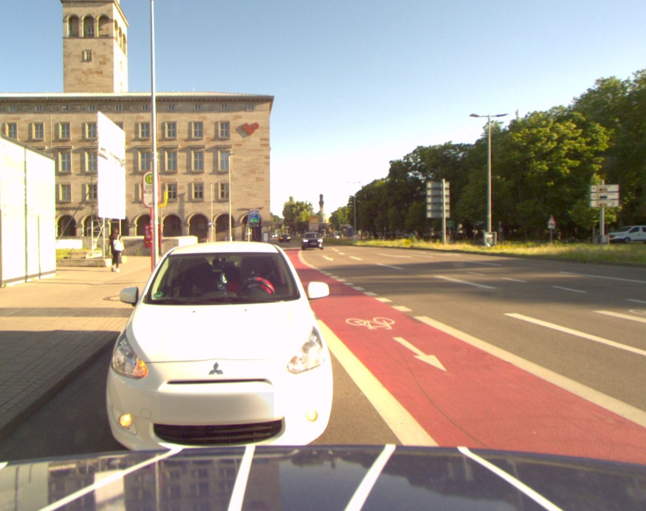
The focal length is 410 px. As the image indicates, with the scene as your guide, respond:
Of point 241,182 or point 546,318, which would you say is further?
point 241,182

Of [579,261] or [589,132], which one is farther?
[589,132]

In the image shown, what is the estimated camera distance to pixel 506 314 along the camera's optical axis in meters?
8.64

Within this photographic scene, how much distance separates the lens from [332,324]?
25.3 ft

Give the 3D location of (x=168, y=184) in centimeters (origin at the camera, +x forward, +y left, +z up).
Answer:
(5245, 2116, 952)

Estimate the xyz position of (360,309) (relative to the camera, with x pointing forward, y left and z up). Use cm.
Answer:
(914, -67, -112)

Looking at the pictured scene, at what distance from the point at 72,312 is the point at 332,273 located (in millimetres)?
10494

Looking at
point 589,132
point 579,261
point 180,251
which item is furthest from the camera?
point 589,132

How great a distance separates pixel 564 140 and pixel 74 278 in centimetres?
6101

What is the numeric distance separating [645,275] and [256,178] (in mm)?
45928

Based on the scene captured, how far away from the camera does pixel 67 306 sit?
8378 mm

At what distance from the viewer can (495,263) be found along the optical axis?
19.8 metres

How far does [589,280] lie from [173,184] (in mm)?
54911

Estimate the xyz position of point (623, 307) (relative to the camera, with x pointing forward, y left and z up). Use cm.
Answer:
(944, -574, -98)

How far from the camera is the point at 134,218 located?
5189 cm

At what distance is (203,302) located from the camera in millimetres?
4493

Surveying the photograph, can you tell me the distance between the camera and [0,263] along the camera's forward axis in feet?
32.5

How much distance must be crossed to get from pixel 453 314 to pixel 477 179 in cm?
5678

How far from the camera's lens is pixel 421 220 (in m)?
76.8

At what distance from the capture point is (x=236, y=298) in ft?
14.6

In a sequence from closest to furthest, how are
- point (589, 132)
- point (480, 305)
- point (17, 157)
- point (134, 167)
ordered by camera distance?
point (480, 305), point (17, 157), point (134, 167), point (589, 132)

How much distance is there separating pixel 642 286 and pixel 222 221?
5110 cm

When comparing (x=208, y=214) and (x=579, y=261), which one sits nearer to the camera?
(x=579, y=261)
